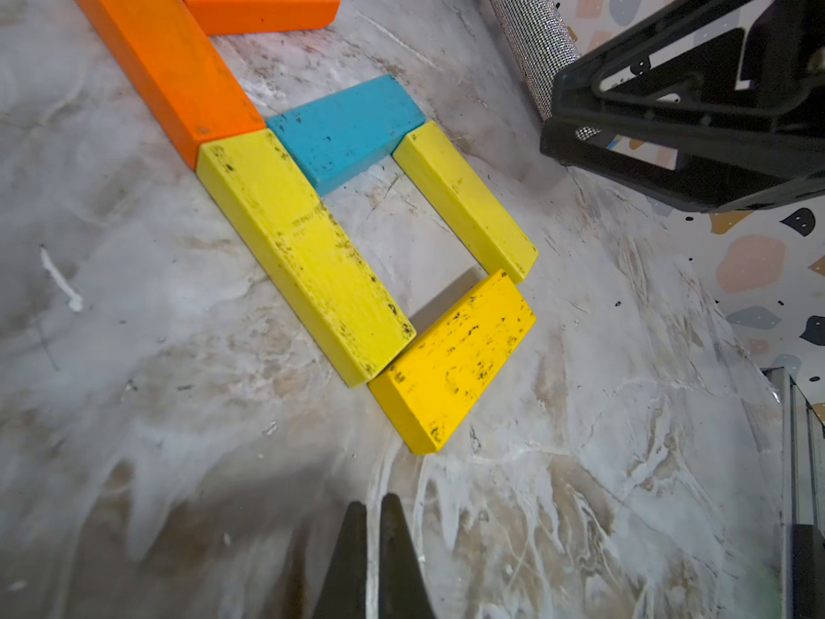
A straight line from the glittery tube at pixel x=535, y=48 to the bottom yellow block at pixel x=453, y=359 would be 29.4 centimetres long.
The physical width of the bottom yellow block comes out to 3.1 centimetres.
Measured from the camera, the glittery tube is 28.6 centimetres away.
